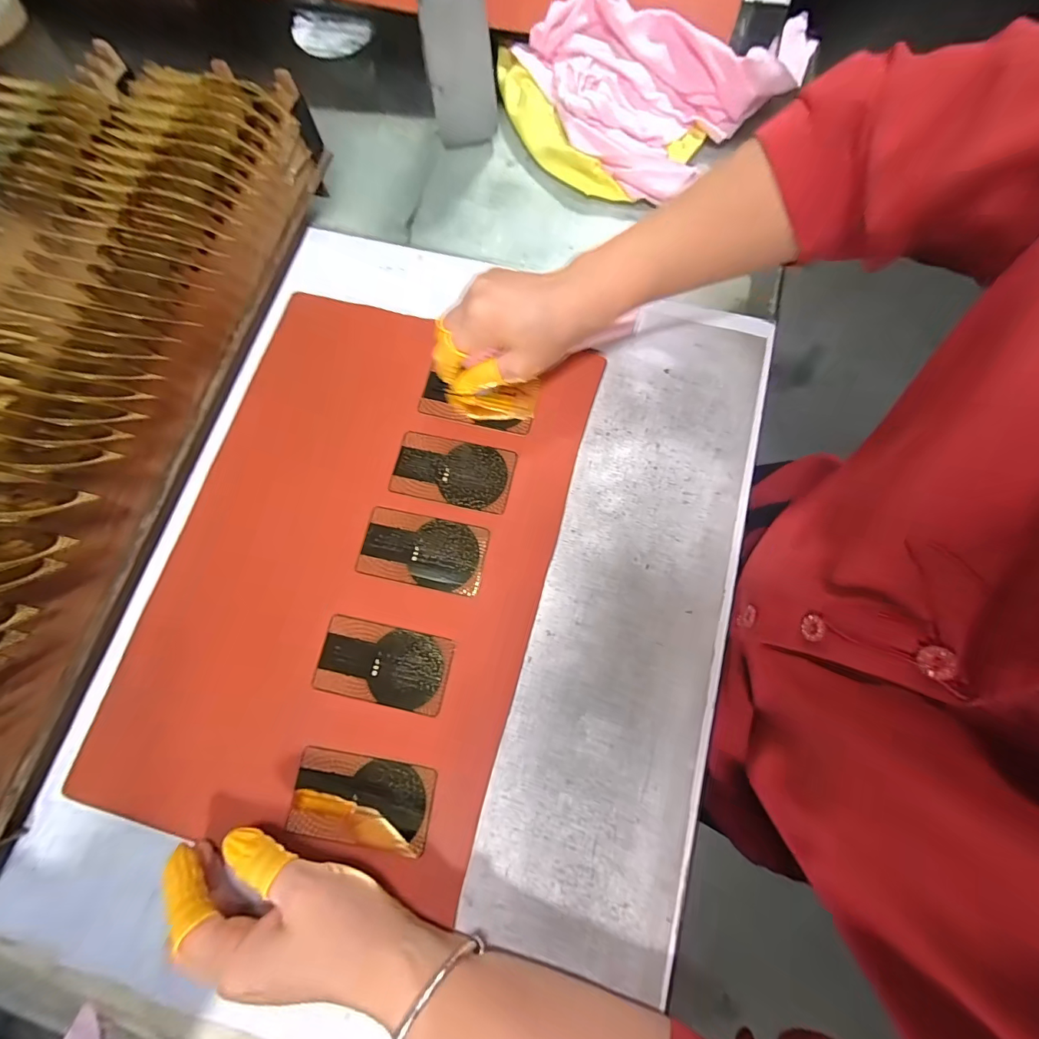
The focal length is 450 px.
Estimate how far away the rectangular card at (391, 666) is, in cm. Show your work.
Edges: (320, 652), (446, 681)
Real size: about 8.5 cm
Size in the image = sqrt((446 - 320)^2 + (681 - 652)^2) = 129 px
Distance from the camera = focal length * real size / size in the image = 450 * 8.5 / 129 = 29.7 cm
